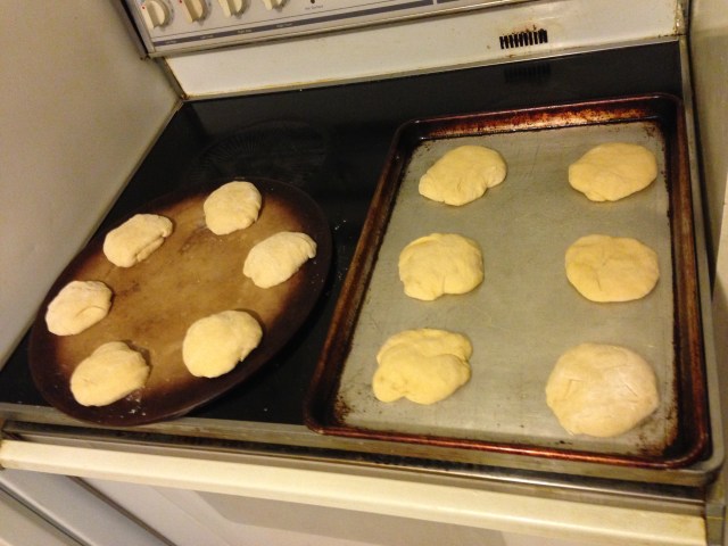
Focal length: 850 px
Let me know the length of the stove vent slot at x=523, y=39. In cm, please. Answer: 6.5 cm
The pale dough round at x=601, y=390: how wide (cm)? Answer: 10.5 cm
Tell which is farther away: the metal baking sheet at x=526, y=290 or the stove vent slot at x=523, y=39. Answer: the stove vent slot
